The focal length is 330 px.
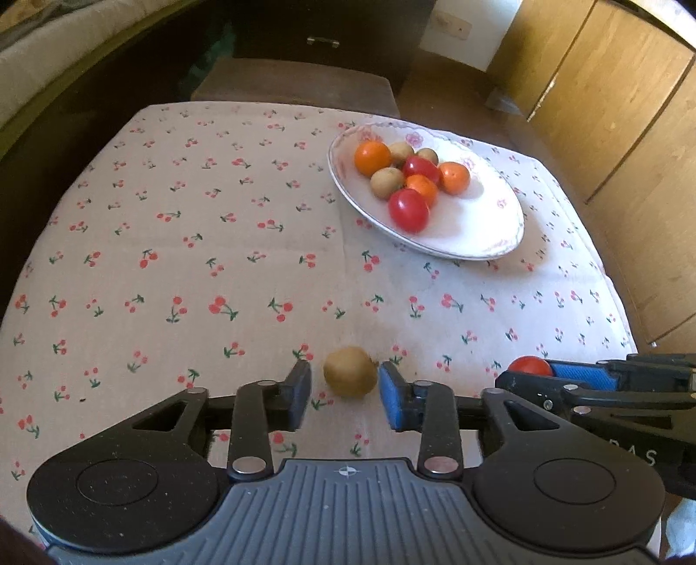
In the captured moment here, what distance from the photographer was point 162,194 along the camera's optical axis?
22.7cm

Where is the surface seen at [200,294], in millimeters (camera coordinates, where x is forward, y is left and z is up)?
(192, 93, 0)

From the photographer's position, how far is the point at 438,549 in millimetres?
38

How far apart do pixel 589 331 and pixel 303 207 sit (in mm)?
293

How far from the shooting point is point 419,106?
3.097ft

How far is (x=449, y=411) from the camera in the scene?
8.3cm

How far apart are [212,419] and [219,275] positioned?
13.2cm

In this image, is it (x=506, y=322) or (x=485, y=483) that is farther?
(x=506, y=322)

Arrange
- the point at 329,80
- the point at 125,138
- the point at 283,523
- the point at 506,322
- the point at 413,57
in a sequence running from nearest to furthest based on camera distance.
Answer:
1. the point at 283,523
2. the point at 506,322
3. the point at 125,138
4. the point at 329,80
5. the point at 413,57

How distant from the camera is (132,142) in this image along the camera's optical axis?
257 mm

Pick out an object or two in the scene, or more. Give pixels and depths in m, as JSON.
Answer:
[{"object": "white plate", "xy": [478, 234], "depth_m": 0.271}, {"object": "tomato", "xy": [530, 366], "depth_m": 0.157}, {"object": "brown kiwi", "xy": [350, 371], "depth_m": 0.157}, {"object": "cherry-print tablecloth", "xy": [217, 243], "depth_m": 0.215}]

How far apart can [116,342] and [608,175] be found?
985mm

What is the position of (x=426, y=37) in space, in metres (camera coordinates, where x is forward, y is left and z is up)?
(0.986, -0.315, 1.036)

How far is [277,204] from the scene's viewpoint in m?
0.250

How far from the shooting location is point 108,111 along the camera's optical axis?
10.51 inches

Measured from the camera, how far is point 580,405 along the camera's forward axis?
103mm

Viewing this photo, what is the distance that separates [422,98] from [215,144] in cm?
97.6

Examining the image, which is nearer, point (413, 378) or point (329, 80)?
point (413, 378)
